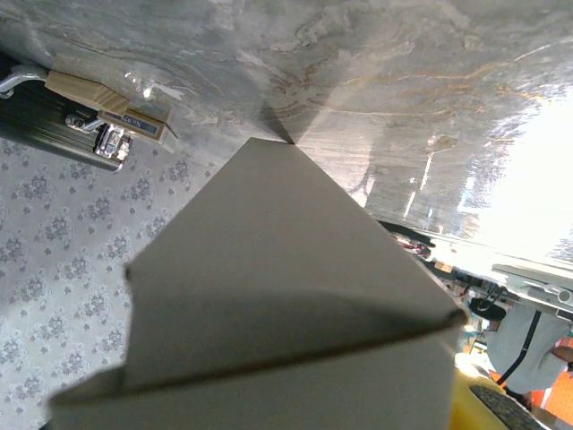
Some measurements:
- estimated depth of point (246,93) (centimetres): 15
- farther one between point (22,306) and point (253,85): point (22,306)
- point (29,150) depth (centimetres): 65
- point (457,227) distance from viewpoint (centimetres): 29
